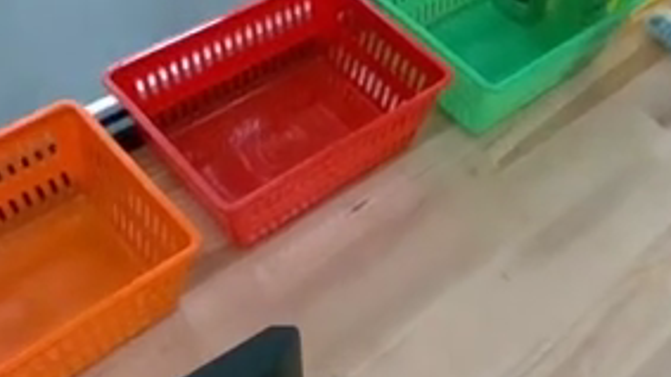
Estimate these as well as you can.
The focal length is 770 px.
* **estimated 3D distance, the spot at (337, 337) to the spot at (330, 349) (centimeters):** 0.8
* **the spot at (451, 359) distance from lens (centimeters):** 37.6
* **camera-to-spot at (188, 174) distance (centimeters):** 36.7
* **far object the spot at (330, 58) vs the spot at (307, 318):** spot at (330, 58)
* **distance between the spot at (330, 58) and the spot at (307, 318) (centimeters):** 17.9
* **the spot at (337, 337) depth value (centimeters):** 38.1
